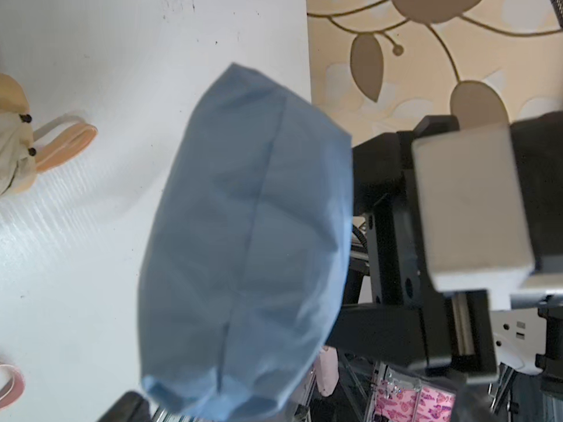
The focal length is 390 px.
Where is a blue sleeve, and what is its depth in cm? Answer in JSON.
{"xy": [252, 242], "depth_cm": 8.5}
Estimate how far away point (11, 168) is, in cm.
16.9
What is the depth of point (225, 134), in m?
0.09
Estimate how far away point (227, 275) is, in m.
0.08
